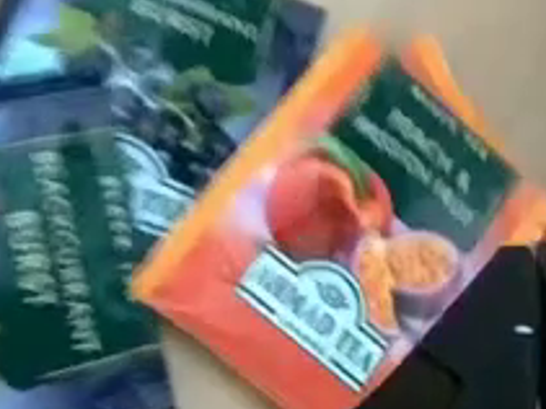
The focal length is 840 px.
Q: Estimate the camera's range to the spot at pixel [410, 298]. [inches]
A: approximately 7.3 inches
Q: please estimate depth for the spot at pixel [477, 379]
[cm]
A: approximately 6.8 centimeters
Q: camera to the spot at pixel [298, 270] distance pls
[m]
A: approximately 0.180 meters
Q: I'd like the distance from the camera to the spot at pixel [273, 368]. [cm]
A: approximately 17.1 centimeters
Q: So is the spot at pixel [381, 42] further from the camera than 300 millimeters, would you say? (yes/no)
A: no
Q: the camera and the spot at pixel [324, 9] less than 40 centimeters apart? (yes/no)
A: yes
